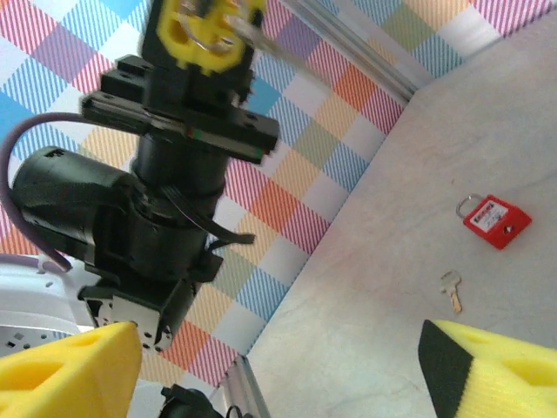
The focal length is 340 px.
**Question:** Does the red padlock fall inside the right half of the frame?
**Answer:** Yes.

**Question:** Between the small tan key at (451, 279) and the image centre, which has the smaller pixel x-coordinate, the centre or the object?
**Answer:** The centre.

